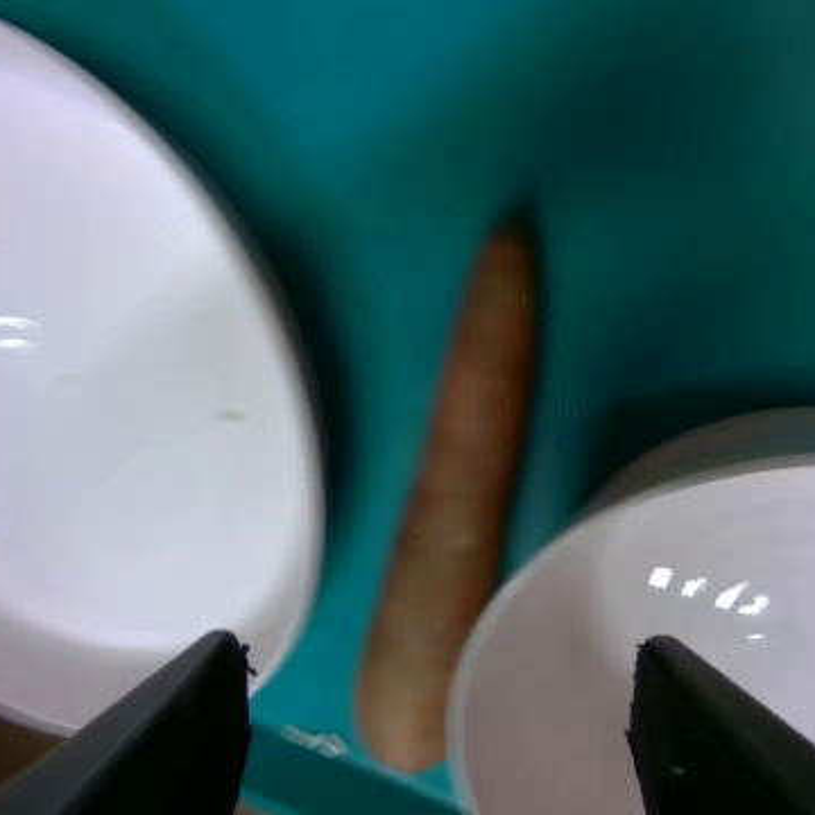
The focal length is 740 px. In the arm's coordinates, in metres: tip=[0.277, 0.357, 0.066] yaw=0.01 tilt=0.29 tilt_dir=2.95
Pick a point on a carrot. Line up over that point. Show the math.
Carrot: at (451, 533)
Spot straight below the gripper: (515, 486)
Error right in the image ≈ -0.011 m
Error up in the image ≈ -0.009 m
Image right, in the arm's axes = (cos(yaw), sin(yaw)) = (cos(0.01), sin(0.01)) = (1.000, 0.010)
Image up, in the arm's axes = (-sin(yaw), cos(yaw)) = (-0.010, 1.000)
Move = error right * image right + error up * image up = -0.011 * (1.000, 0.010) + (-0.009) * (-0.010, 1.000) = (-0.011, -0.009) m
Goal = tip + move = (0.277, 0.357) + (-0.011, -0.009) = (0.266, 0.348) m
Length of the move = sqrt((-0.011)^2 + (-0.009)^2) = 0.014 m
Lined up to begin with (within 0.02 m)? 0.014 < 0.02, so yes
